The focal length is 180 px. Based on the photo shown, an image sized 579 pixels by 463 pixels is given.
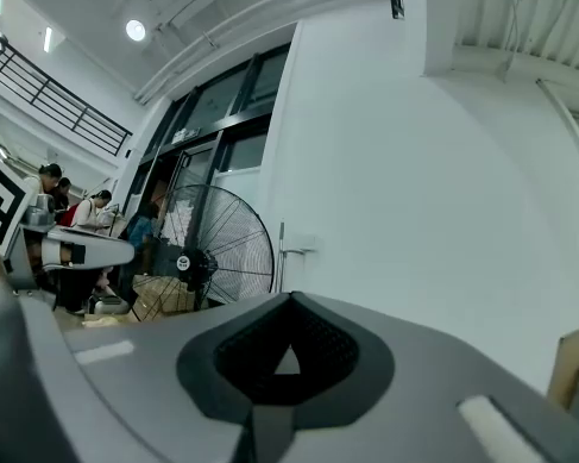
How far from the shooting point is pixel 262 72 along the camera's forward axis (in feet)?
7.24

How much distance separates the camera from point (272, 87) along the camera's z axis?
1.97 meters

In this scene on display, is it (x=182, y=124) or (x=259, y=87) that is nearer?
(x=259, y=87)

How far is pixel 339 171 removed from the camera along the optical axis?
902 millimetres

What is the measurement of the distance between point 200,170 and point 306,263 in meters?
1.83

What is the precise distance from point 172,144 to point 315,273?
2793 millimetres

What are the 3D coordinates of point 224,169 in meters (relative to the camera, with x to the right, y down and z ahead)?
(-0.736, -0.678, 1.865)

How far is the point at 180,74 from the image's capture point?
8.737 ft

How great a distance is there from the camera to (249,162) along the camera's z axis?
1.74 meters

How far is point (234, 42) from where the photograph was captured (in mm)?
2094

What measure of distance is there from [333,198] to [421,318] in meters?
0.68

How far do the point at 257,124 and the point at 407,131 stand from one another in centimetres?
149.9

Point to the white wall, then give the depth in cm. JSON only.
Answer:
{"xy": [450, 206], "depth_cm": 64.6}

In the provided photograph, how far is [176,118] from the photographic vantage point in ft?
8.82

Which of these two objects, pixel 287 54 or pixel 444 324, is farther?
pixel 287 54

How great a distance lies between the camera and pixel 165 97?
296.5 cm

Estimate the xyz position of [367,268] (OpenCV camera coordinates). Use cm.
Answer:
(34.3, 16.8, 75.9)

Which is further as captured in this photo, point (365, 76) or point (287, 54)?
point (287, 54)
